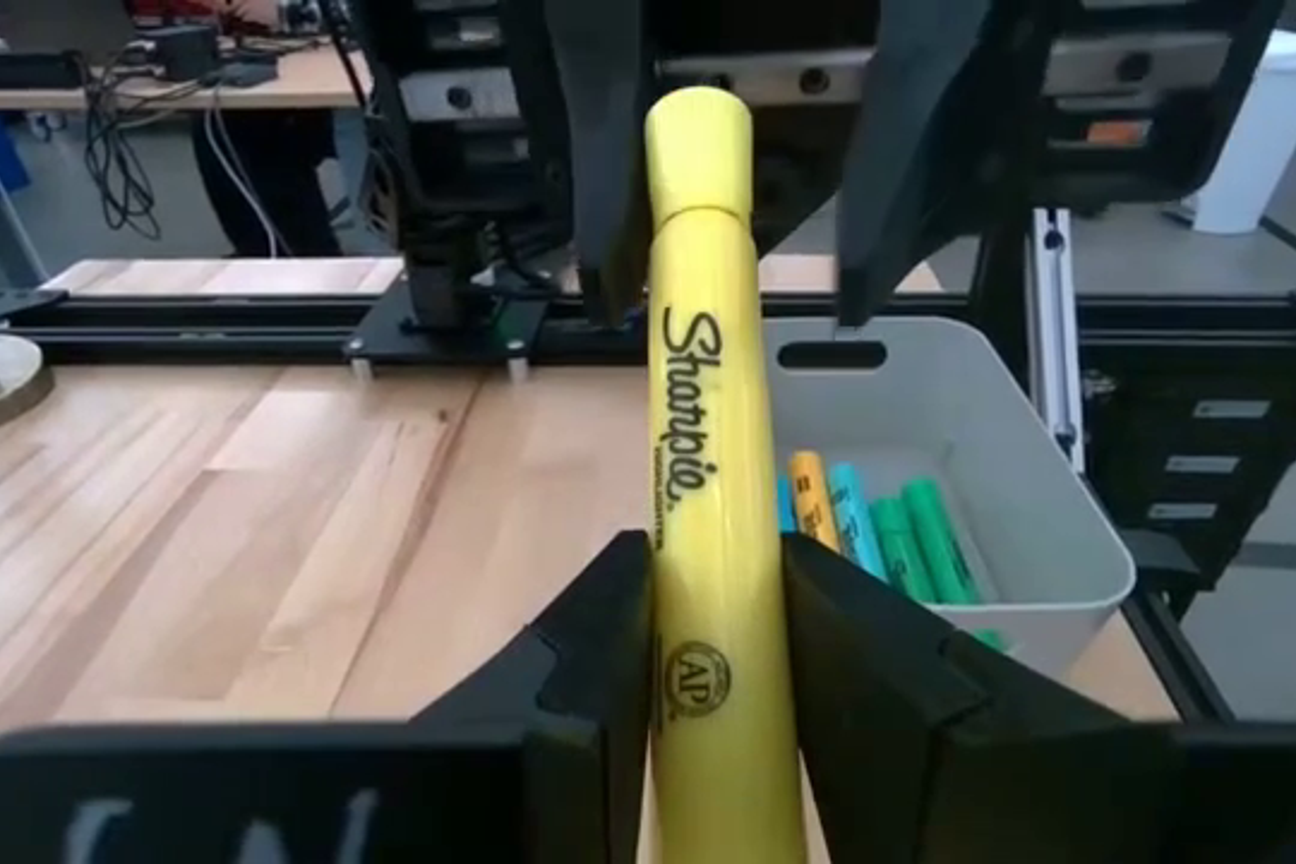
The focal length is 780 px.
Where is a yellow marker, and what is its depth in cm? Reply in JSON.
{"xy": [726, 742], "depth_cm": 9.1}
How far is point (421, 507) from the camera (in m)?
0.415
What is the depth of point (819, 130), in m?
0.172
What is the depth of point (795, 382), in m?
0.426
